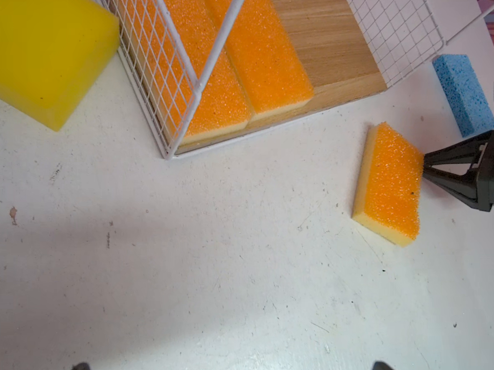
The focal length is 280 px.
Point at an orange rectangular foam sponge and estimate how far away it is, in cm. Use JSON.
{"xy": [387, 193], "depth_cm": 29.2}
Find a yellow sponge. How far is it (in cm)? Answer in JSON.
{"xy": [25, 38], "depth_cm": 17.6}
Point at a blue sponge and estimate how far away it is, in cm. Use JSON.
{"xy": [471, 109], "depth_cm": 41.6}
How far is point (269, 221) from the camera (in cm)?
25.0
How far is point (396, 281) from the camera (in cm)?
29.8
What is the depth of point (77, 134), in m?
0.201
